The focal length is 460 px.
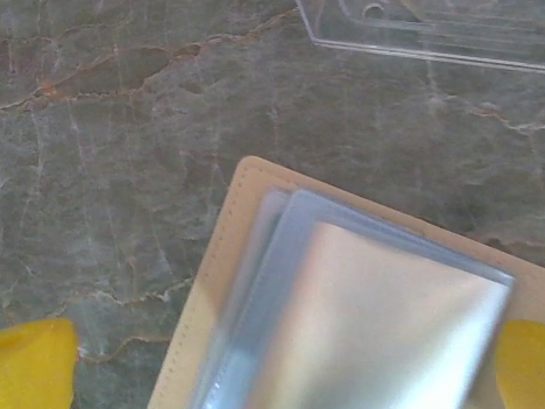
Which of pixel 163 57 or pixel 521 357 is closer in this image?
pixel 521 357

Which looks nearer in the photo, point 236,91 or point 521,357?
point 521,357

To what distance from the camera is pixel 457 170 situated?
0.129 meters

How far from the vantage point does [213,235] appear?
149 mm

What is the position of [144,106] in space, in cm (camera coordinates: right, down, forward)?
(-4.7, -3.6, 16.7)

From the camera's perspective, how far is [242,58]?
0.155 metres

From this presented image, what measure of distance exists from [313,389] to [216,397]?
1.34 inches

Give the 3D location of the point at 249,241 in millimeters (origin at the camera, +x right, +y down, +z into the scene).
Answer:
(-7, 11, 141)

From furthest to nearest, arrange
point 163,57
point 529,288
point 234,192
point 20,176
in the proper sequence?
point 20,176, point 163,57, point 234,192, point 529,288

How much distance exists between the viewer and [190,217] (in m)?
0.158

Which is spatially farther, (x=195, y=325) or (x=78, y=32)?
(x=78, y=32)

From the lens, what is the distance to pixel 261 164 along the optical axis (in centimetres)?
14.6

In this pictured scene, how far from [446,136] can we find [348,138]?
0.029 metres

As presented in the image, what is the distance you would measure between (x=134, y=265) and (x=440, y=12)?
131 millimetres

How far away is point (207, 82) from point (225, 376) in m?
0.096

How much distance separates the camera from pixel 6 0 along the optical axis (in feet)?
0.647

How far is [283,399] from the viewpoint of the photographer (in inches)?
4.99

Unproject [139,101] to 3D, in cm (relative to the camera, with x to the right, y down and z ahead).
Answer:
(-5.0, -3.8, 16.8)

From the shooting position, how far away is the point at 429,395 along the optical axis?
0.115 meters

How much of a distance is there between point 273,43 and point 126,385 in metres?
0.127

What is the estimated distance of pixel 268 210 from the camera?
0.452ft

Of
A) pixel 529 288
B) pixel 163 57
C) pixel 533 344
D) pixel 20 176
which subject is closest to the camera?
pixel 533 344
